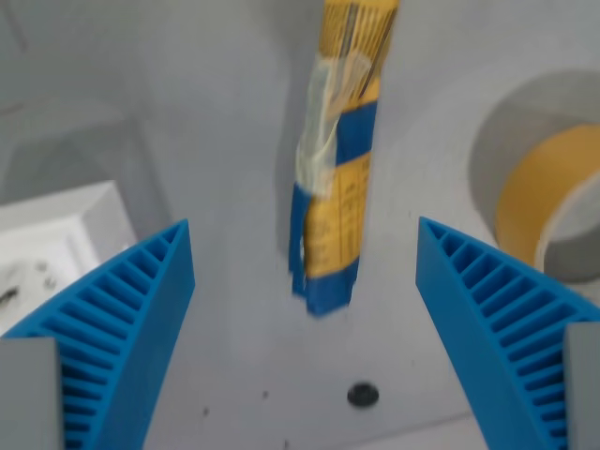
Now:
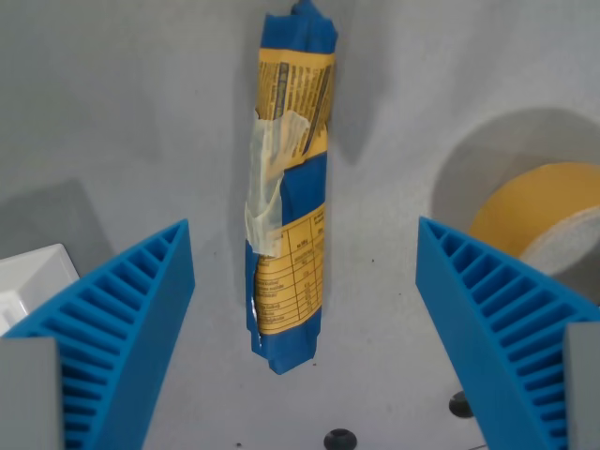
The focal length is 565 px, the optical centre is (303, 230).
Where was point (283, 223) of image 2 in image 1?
[336, 164]
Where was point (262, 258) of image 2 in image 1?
[314, 199]
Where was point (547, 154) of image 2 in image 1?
[582, 115]
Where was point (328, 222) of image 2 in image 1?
[371, 171]
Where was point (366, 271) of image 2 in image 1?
[402, 223]
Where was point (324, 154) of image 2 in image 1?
[375, 101]
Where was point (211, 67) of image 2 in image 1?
[272, 13]
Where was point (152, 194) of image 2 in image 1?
[203, 136]
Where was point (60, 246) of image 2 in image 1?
[113, 183]
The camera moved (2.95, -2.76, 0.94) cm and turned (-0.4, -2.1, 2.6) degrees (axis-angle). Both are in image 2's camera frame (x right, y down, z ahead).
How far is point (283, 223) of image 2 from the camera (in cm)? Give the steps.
In image 1: (336, 164)
Lens distortion: small
Without the rotation = (336, 164) rotated by (0.4, 2.1, -2.6) degrees = (354, 158)
Shift in x = 354 − 283 = 71 px
Pixels from centre = 354 − 303 = 51 px
Depth = (focal length × move right − pixels from centre × move ahead) / shift = (565 × 2.95 − 51 × 0.94) / 71 = (1666.75 − 47.94) / 71 = 1618.81 / 71 = 22.8 cm
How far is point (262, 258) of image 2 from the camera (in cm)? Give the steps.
In image 1: (314, 199)
Lens distortion: small
Without the rotation = (314, 199) rotated by (0.4, 2.1, -2.6) degrees = (333, 194)
Shift in x = 333 − 262 = 71 px
Pixels from centre = 333 − 303 = 30 px
Depth = (focal length × move right − pixels from centre × move ahead) / shift = (565 × 2.95 − 30 × 0.94) / 71 = (1666.75 − 28.2) / 71 = 1638.55 / 71 = 23.1 cm
